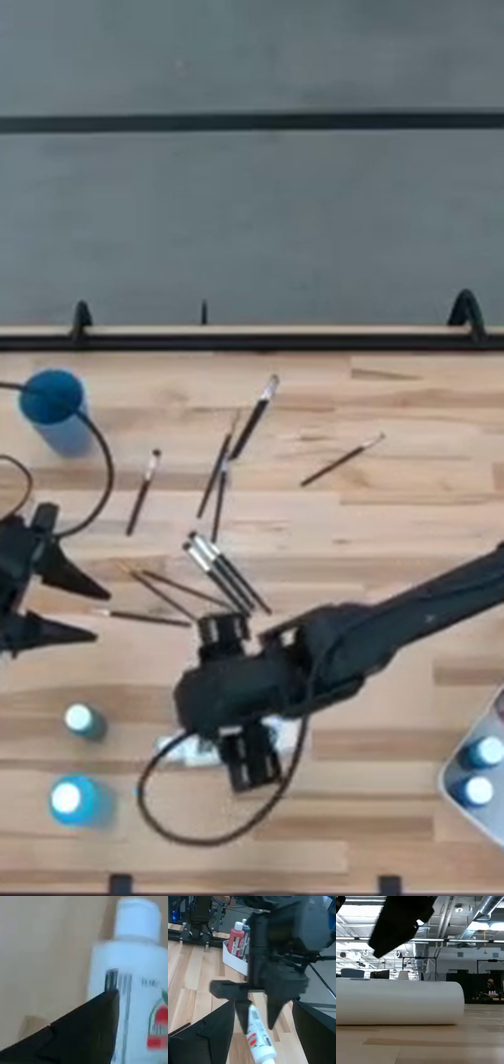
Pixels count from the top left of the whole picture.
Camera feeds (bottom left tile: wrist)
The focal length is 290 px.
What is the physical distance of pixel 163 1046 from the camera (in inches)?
6.09

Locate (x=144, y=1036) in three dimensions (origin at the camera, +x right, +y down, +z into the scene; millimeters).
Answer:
(31, 29, 150)

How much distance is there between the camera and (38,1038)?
0.076 m

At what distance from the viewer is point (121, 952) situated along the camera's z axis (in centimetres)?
15.5

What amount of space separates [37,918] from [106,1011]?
0.465 feet

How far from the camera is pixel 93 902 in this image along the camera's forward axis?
21.0cm

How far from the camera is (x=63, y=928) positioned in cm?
21.2

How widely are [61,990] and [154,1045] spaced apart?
0.080 metres

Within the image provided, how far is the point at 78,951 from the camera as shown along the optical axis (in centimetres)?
20.8

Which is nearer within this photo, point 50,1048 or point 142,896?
point 50,1048

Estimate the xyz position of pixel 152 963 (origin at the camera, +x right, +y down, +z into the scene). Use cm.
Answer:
(3.6, -0.9, 15.3)

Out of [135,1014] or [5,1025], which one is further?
[5,1025]

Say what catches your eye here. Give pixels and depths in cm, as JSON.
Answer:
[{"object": "white bottle", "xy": [134, 1010], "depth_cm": 15.0}]

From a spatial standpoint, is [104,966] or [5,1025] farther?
[5,1025]

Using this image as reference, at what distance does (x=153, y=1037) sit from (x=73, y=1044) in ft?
0.291

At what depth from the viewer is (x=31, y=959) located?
0.215 m

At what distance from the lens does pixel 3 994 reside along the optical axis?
216 mm
